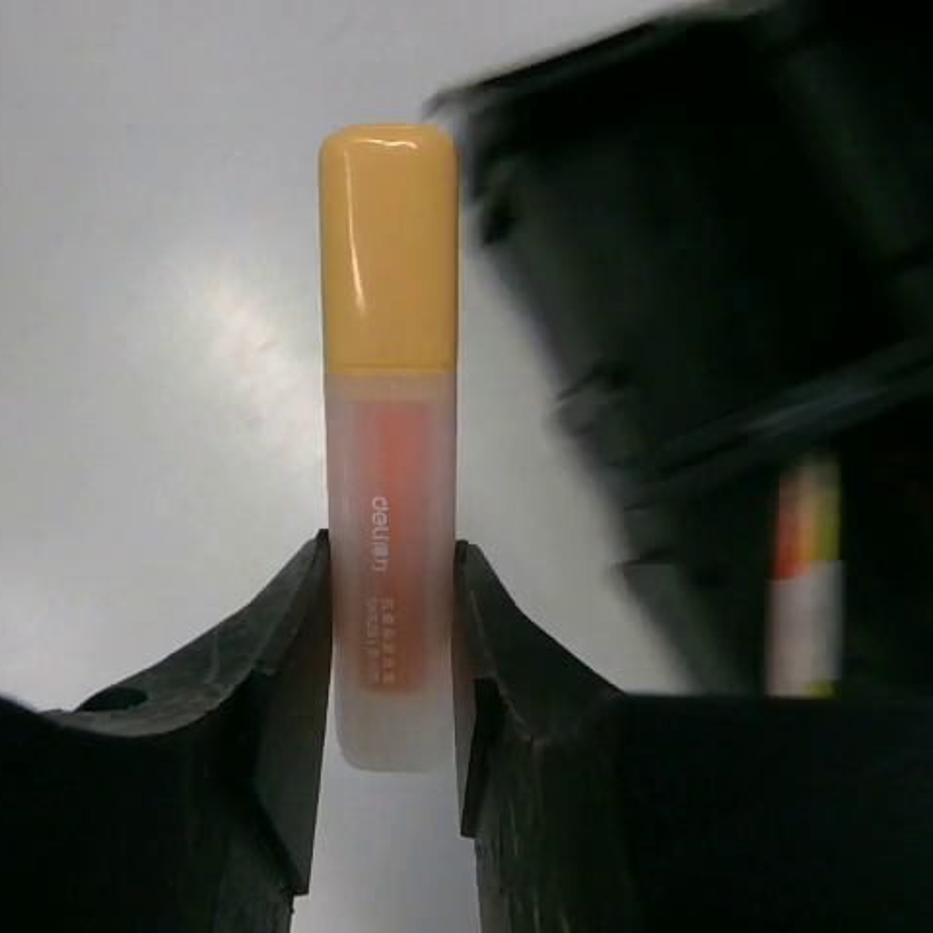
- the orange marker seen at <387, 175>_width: 0.9 inches
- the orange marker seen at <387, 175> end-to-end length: 4.7 inches
